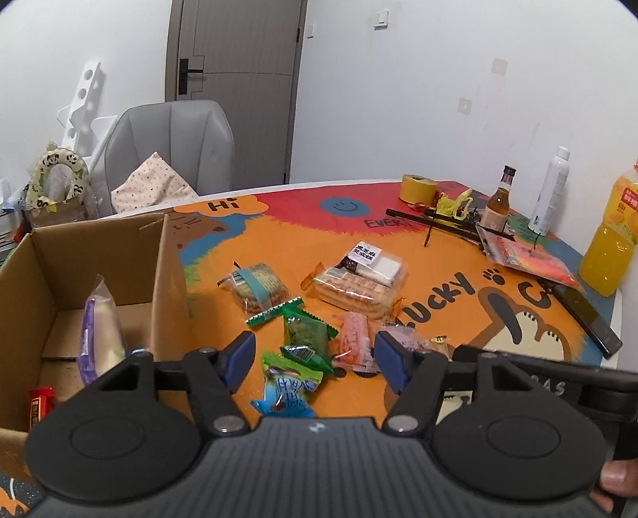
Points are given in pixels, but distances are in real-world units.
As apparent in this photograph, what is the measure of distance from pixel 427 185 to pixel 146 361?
596mm

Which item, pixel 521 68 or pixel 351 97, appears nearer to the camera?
pixel 521 68

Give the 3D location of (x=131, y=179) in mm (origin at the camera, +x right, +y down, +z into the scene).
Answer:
(-609, -288, 814)

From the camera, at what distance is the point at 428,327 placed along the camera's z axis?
294 millimetres

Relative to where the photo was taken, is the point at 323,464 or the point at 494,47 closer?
the point at 323,464

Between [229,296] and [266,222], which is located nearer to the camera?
[229,296]

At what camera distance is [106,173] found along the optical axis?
76.8cm

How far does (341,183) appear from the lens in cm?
66.0

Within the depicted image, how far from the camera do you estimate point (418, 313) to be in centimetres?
31.3

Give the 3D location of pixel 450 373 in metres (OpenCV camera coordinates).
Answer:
(0.044, 0.035, 0.085)

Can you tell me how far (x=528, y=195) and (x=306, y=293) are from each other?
2.527 feet

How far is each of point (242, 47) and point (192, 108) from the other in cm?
98.3

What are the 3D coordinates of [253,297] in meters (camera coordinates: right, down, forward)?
(-0.060, 0.029, 0.279)

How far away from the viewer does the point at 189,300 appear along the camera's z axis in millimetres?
292

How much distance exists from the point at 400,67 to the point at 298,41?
102.1cm

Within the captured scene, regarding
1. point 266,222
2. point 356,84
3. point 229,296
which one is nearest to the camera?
point 229,296

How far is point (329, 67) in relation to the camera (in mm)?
1399

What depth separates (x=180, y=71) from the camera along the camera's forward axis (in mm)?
1360

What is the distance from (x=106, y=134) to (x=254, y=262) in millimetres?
1531

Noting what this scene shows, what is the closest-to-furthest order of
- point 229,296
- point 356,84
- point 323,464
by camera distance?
point 323,464 → point 229,296 → point 356,84

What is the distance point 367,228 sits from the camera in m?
0.474

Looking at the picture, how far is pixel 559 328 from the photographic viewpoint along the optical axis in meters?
0.304

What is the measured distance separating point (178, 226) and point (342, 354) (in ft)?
1.067
